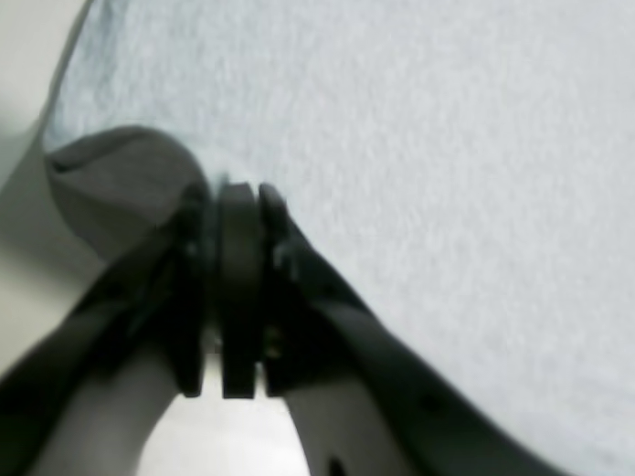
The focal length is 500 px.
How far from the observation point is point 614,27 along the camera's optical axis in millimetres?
397

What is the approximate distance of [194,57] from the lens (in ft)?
0.685

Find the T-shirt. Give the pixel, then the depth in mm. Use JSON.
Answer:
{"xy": [452, 115], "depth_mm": 288}

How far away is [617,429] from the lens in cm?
31.9

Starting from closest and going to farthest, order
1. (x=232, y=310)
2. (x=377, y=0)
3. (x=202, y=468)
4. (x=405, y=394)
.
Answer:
(x=405, y=394)
(x=232, y=310)
(x=202, y=468)
(x=377, y=0)

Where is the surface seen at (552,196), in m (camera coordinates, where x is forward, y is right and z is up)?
(0.324, 0.135, 0.025)

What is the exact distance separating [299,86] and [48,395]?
0.663 ft

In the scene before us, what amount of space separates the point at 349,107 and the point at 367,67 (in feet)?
0.089

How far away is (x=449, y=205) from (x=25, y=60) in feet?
0.697

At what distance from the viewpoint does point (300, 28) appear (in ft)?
0.791

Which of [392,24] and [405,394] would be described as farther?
[392,24]

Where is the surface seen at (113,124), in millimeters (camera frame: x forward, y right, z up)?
(186, -81, 45)

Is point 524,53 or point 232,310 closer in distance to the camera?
point 232,310

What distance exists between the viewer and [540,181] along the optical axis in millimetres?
320

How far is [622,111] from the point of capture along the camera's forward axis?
383 mm

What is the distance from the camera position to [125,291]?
7.8cm

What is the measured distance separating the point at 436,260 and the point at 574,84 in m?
0.180

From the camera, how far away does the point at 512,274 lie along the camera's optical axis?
11.57 inches
